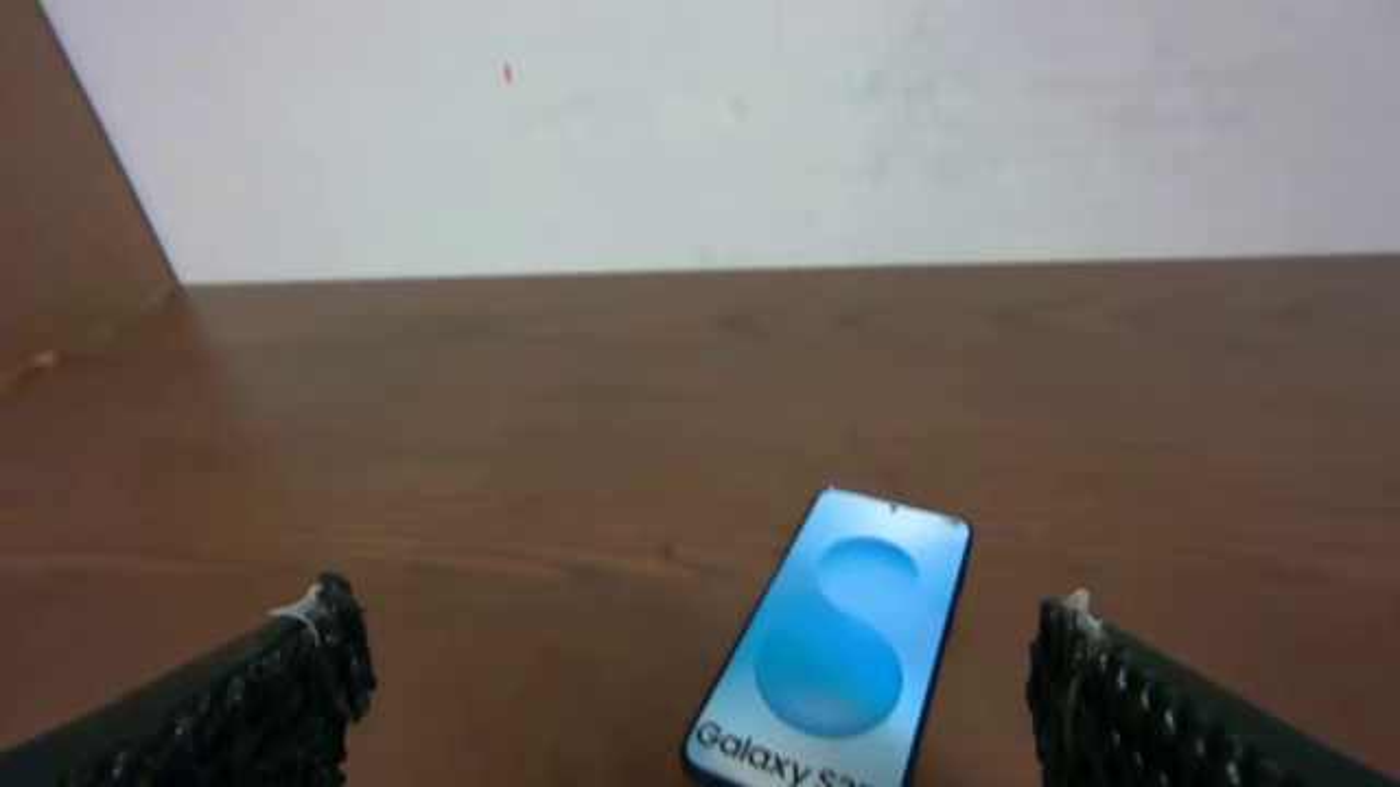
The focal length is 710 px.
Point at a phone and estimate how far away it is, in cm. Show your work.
Location: (810, 720)
Endpoints: (745, 628), (936, 678)
Apparent size = sqrt((936 - 745)**2 + (678 - 628)**2) = 197 px
Physical size ~ 7.4 cm
Depth = focal length * physical size / apparent size = 710 * 7.4 / 197 = 26.7 cm
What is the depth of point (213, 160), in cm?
60.1
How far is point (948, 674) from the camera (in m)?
0.272
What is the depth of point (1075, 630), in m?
0.089
